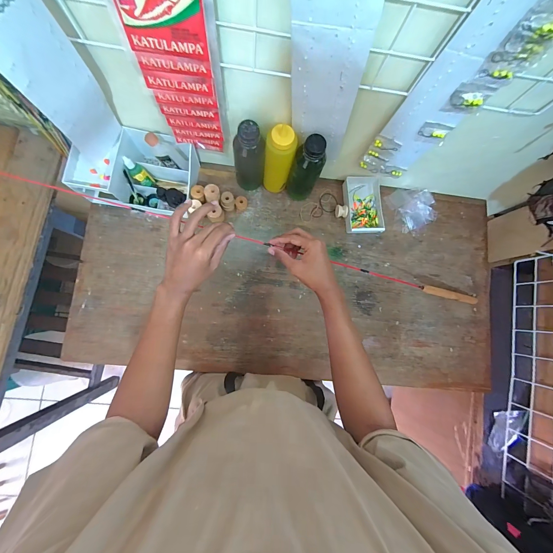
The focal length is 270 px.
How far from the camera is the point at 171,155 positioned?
568 millimetres

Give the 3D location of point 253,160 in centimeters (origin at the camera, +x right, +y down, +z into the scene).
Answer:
(-4.7, -24.0, 56.1)

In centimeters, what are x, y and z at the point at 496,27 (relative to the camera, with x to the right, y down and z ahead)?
(24.2, -27.3, 29.7)

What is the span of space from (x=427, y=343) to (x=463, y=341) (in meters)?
0.087

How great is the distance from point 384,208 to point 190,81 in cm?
50.8

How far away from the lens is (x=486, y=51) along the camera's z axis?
0.321 meters

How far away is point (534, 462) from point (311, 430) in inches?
24.27

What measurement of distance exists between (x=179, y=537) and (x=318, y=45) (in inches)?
20.15

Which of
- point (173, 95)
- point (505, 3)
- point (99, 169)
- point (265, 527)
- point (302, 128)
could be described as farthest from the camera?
point (99, 169)

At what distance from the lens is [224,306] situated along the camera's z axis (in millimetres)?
627

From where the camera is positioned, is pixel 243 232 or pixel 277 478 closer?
pixel 277 478

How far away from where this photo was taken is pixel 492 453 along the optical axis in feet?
2.332

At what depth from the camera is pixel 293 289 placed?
649mm

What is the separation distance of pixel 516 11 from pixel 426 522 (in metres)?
0.500

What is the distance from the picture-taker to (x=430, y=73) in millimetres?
368

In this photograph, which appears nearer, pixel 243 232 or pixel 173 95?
pixel 173 95

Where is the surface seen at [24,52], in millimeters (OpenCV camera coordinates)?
(-294, -261, 315)

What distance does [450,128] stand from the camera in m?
0.443

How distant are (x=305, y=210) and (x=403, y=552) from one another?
599 mm

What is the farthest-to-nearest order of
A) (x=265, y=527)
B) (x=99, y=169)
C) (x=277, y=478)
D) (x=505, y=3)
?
(x=99, y=169) → (x=505, y=3) → (x=277, y=478) → (x=265, y=527)

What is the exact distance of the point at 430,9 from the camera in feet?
0.983

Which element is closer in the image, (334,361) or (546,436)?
(334,361)

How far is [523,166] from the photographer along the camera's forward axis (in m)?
0.556
